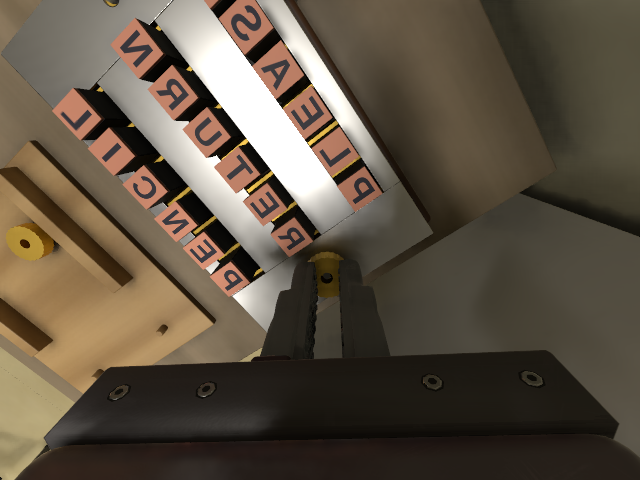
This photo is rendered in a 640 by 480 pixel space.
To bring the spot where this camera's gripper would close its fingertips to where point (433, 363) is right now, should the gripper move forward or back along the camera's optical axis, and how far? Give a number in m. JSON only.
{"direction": "back", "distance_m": 0.093}

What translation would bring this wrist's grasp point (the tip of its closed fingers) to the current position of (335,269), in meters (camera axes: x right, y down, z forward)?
(0.004, -0.004, -0.002)

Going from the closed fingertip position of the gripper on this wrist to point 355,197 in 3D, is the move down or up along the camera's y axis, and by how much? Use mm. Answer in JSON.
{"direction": "up", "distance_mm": 40}

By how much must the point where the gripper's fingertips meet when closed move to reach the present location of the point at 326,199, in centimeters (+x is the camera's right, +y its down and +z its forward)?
(-0.1, -4.2, 0.0)

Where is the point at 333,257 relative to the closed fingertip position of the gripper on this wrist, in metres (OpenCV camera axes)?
(0.003, -0.011, -0.003)

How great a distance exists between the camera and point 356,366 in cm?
7.1

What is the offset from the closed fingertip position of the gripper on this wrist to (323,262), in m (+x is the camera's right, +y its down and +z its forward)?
(-0.003, -0.008, -0.003)

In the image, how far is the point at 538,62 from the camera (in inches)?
6.75

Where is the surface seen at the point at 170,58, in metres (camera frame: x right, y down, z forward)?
(-0.065, -0.079, 0.130)

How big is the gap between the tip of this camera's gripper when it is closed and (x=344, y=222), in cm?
3.2

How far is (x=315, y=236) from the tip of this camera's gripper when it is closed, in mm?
32

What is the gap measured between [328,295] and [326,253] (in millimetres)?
24

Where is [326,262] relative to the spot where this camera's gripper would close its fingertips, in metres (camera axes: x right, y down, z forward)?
(-0.001, -0.008, -0.003)

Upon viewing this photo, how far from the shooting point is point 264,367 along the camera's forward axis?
7.3cm

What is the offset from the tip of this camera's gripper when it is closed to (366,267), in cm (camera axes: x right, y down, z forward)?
(2.3, -0.4, 1.4)

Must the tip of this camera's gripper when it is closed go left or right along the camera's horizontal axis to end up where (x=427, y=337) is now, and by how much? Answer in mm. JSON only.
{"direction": "right", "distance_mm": 68}

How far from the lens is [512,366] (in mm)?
67

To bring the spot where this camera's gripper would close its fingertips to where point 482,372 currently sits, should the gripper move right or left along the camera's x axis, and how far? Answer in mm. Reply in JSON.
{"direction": "right", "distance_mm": 32}
